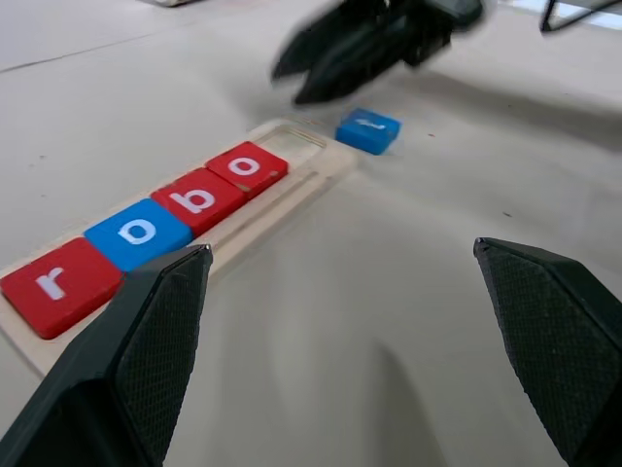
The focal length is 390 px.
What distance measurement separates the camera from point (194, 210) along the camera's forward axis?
6.91 inches

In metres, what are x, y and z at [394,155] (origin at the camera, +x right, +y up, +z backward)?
(0.050, 0.049, -0.236)

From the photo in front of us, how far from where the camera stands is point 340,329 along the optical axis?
147mm

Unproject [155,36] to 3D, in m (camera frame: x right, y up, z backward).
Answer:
(-0.143, 0.181, -0.348)

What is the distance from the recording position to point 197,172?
0.642 feet

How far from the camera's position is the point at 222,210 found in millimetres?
178

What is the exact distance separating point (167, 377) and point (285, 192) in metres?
0.14

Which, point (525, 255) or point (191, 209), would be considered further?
point (191, 209)

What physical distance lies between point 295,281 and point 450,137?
0.523 ft

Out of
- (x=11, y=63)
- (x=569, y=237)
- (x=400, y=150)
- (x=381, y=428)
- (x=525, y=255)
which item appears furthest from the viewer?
(x=11, y=63)

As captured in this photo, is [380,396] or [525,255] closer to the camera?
[525,255]

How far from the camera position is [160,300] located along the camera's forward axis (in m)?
0.07

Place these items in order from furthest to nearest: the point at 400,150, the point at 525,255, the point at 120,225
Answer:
the point at 400,150 → the point at 120,225 → the point at 525,255

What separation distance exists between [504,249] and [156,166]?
0.18m

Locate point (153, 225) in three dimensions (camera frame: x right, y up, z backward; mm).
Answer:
(-69, 4, -167)

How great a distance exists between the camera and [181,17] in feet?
1.28

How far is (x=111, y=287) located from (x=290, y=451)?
0.290 feet

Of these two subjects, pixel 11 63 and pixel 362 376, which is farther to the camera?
pixel 11 63

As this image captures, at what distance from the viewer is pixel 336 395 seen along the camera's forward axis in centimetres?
12.9

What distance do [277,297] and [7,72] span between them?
28.3 cm

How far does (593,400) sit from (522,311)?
0.02 meters

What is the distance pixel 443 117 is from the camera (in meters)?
0.28

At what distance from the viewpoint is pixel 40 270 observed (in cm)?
14.7
